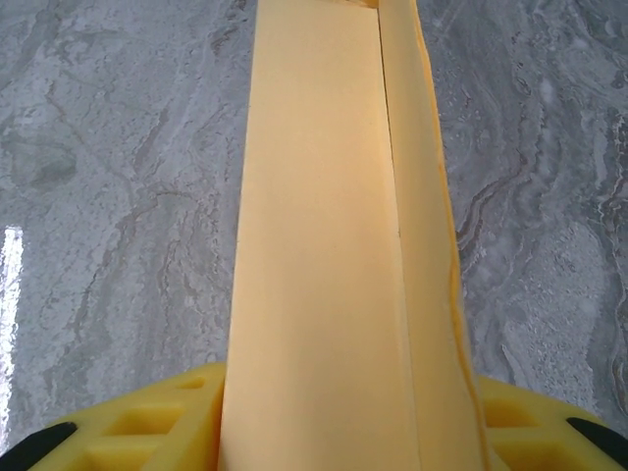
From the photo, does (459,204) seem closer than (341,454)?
No

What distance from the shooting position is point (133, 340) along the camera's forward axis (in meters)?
0.166

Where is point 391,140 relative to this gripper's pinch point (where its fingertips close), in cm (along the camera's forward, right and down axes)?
(0.3, 1.8, -5.9)

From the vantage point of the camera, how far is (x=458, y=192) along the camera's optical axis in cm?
25.3

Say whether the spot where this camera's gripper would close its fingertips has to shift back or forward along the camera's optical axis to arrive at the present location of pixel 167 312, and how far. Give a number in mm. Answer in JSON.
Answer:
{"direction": "forward", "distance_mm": 81}

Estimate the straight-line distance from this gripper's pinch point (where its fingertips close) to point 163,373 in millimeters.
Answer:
99

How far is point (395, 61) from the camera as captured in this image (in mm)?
99

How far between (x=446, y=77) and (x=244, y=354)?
0.993 feet

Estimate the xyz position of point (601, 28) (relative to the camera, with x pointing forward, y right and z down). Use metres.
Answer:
(0.416, 0.314, -0.227)

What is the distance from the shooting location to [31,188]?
0.183 meters

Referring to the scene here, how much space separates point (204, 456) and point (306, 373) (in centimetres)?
2.2

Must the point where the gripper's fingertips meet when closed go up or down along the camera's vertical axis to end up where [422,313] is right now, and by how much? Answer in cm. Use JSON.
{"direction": "up", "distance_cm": 2.1}

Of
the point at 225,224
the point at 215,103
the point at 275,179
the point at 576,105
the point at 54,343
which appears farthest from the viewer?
the point at 576,105

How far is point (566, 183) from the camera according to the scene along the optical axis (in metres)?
0.286

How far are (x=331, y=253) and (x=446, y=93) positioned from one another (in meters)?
0.263

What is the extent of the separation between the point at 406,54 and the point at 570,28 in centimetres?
42.8

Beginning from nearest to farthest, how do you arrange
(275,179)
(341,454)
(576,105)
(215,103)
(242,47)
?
(341,454) < (275,179) < (215,103) < (242,47) < (576,105)

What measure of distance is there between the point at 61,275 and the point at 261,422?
0.482 ft

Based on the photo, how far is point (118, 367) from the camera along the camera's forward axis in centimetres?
16.0

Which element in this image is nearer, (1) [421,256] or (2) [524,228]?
(1) [421,256]

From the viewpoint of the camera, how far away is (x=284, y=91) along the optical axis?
0.099 m

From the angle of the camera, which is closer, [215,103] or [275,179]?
[275,179]

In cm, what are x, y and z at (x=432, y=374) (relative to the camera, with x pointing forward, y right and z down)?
(6.7, 2.0, 2.4)

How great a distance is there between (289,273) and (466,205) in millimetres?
202

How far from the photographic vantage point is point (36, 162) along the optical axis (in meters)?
0.190

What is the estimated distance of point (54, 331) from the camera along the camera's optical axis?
0.160 metres

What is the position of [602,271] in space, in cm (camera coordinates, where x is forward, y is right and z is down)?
(25.5, 19.4, 2.4)
